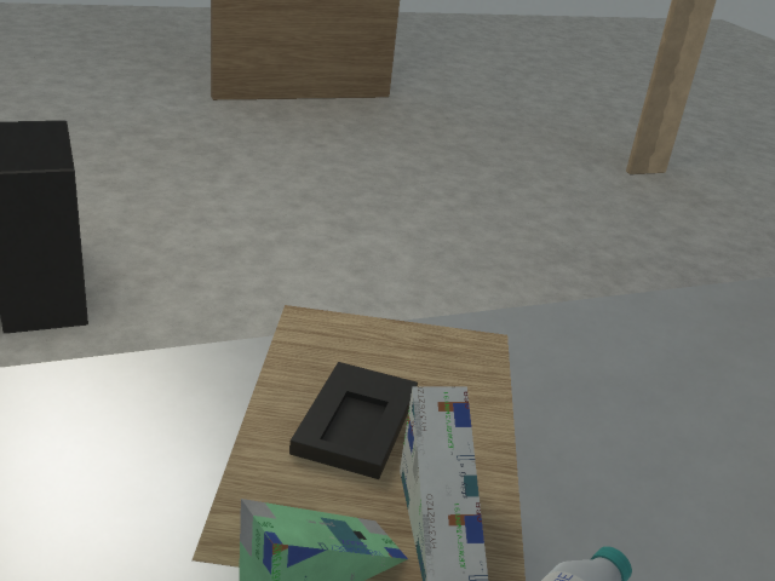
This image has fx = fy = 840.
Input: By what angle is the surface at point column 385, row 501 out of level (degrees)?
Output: 0 degrees
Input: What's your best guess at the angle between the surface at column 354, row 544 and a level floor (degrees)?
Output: 34 degrees
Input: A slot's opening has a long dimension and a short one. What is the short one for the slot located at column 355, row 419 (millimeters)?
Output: 43 mm
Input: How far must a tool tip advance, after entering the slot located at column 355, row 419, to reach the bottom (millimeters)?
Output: 7 mm
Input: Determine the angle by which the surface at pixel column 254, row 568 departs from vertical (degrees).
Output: 0 degrees
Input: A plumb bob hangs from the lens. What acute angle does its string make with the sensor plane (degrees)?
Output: 30 degrees
